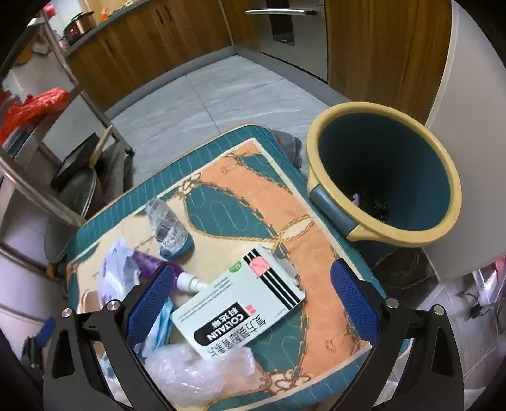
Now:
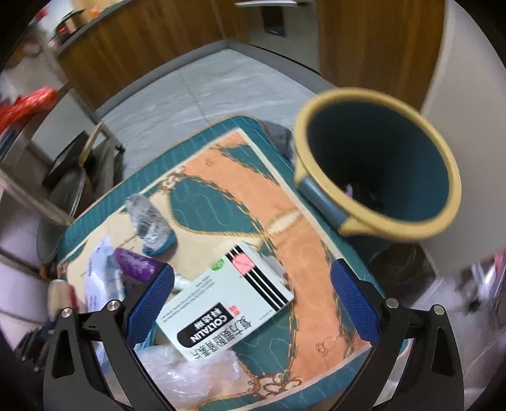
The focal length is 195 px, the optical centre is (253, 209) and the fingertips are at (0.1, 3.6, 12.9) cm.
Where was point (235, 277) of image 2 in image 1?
[252, 278]
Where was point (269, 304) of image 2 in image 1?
[283, 303]
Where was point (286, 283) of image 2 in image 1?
[298, 284]
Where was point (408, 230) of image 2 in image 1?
[411, 236]
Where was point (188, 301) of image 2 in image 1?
[206, 301]
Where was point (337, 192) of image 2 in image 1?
[345, 201]
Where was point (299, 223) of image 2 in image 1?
[311, 230]
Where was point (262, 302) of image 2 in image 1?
[277, 301]
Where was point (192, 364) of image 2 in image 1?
[207, 361]
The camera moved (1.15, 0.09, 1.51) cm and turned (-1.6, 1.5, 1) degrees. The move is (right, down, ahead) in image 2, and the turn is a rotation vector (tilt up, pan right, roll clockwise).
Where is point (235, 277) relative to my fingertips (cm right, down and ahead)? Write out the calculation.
In image 1: (252, 278)
Lens distortion: too large to triangulate
Depth ≈ 16.2 cm
Right of the camera ≈ -1.6 cm
Down from the camera ≈ 5.9 cm
From the fingertips = (right, down, depth) - fingertips = (-1.6, 5.9, 16.2) - (0.1, 3.6, 12.9) = (-1.7, 2.3, 3.3) cm
Between the fingers? no
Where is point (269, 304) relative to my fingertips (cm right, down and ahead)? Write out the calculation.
In image 1: (283, 303)
Lens distortion: too large to triangulate
Depth ≈ 15.6 cm
Right of the camera ≈ 1.4 cm
Down from the camera ≈ 8.4 cm
From the fingertips = (right, down, depth) - fingertips = (1.4, 8.4, 15.6) - (0.1, 3.6, 12.9) = (1.3, 4.8, 2.7) cm
Between the fingers? no
